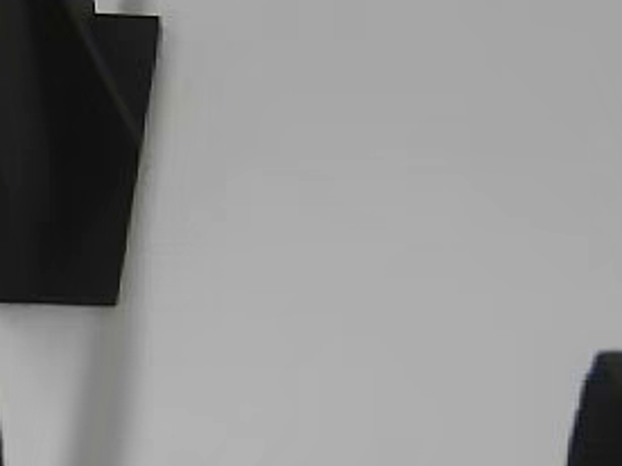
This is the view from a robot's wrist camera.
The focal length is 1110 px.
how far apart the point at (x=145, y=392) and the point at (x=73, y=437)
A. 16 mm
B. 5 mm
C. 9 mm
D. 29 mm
D
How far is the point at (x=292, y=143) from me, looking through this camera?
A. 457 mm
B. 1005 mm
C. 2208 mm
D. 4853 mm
A
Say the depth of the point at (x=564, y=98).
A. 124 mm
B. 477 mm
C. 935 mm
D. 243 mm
B
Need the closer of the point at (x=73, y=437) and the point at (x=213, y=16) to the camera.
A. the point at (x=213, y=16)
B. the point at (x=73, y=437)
B
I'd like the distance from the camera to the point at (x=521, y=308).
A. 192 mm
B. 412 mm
B
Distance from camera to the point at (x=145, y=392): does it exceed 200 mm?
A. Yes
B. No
A
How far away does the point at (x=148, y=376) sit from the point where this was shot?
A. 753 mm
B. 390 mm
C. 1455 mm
B
